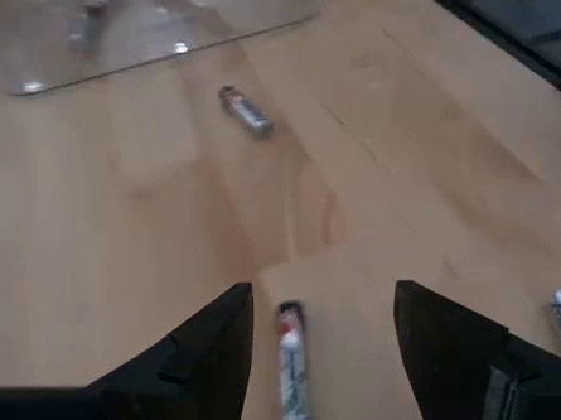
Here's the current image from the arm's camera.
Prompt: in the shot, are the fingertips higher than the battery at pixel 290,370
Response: Yes.

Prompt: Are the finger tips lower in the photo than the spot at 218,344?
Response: No.

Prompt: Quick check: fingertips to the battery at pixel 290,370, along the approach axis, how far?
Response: 1.8 cm.

